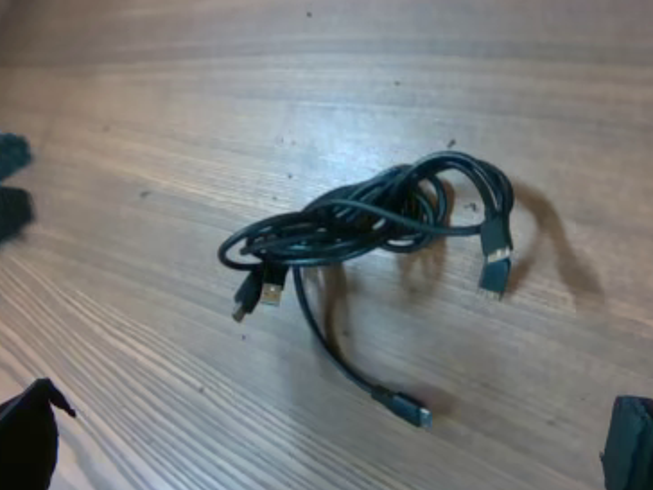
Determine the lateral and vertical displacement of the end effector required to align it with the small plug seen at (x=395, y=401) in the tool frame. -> 3.2 centimeters to the right, then 18.1 centimeters down
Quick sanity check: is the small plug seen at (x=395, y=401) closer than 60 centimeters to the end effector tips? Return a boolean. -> True
